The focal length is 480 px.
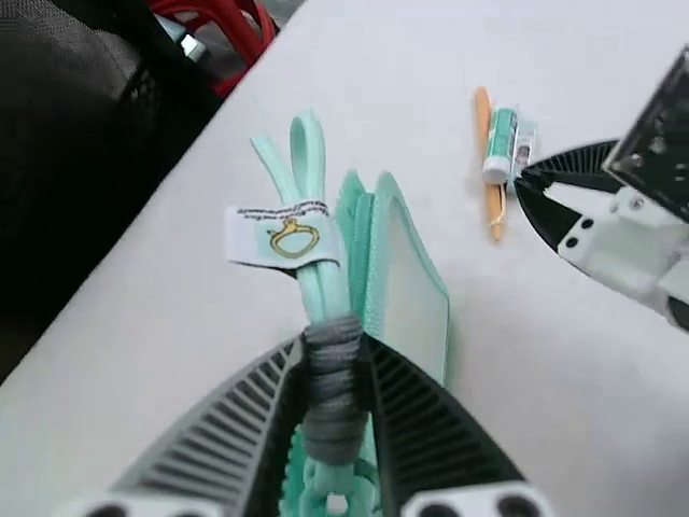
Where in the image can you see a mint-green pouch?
(409, 292)

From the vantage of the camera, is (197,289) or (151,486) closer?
(151,486)

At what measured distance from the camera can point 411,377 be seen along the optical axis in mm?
113

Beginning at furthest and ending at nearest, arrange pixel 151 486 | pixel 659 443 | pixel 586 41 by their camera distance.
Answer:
pixel 586 41, pixel 659 443, pixel 151 486

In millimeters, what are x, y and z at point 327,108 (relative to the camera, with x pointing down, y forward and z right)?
(-149, 477, -17)

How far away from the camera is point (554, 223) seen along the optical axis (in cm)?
23.5

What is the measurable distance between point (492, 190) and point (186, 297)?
0.28 meters

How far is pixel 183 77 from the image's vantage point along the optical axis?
2.206 ft

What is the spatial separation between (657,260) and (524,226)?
0.18 m

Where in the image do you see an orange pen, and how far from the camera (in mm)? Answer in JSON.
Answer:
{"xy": [494, 206], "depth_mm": 379}

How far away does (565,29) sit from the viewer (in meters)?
0.42

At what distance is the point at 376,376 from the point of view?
0.12 m

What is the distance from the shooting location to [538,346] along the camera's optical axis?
0.34 metres

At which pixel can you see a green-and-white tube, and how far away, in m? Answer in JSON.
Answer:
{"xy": [501, 141], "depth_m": 0.380}

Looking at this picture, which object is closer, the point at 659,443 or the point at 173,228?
the point at 659,443

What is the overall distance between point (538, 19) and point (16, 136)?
1.724 feet

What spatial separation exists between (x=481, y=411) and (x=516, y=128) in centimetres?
22.4

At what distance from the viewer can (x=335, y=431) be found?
130 millimetres

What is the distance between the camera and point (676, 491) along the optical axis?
0.28m

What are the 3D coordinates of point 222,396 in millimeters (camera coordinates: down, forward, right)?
(29, 105, -27)
